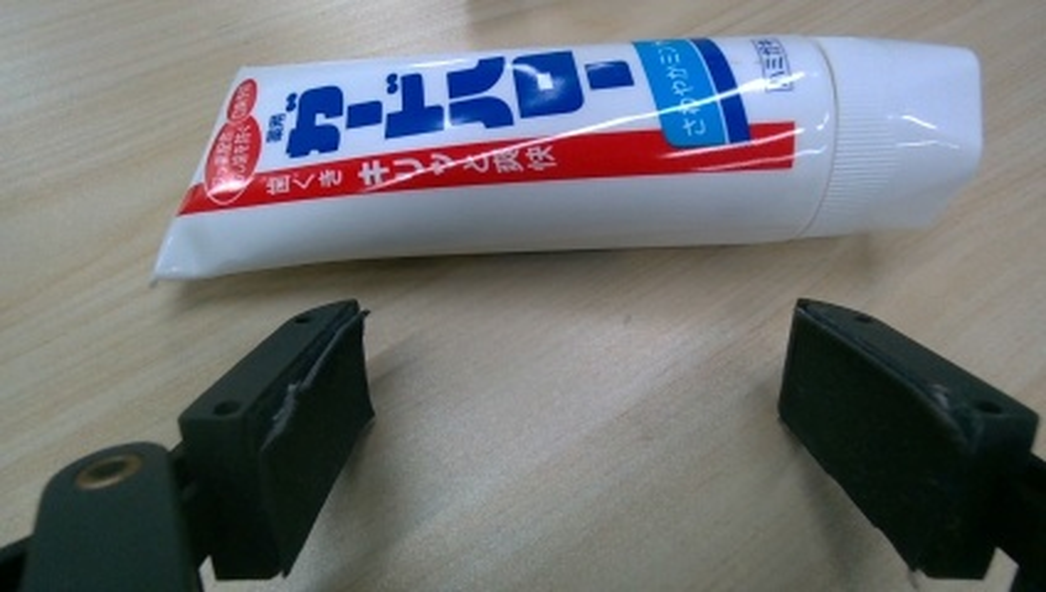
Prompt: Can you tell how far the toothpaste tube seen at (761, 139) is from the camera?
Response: roughly 9.5 centimeters

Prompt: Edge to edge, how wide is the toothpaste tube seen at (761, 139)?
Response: roughly 3.9 centimeters

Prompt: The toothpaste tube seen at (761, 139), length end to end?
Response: roughly 15.2 centimeters

